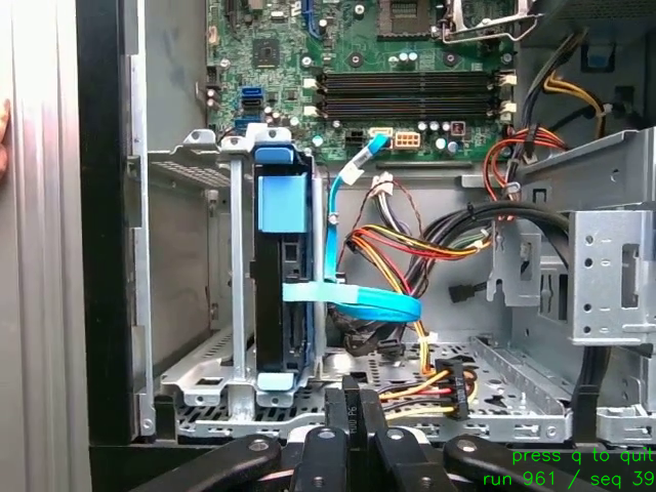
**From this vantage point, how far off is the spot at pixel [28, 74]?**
13.7 inches.

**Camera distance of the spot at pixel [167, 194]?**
10.1 inches.

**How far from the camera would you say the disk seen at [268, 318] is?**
7.6 inches.

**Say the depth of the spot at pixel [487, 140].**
12.5 inches.

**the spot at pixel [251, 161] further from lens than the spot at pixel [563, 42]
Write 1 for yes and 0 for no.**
0

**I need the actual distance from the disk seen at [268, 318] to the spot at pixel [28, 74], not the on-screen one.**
13.2 inches.

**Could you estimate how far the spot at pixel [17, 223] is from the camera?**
13.9 inches.

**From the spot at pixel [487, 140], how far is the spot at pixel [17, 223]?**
16.0 inches.

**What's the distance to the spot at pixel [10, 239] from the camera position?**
14.0 inches.

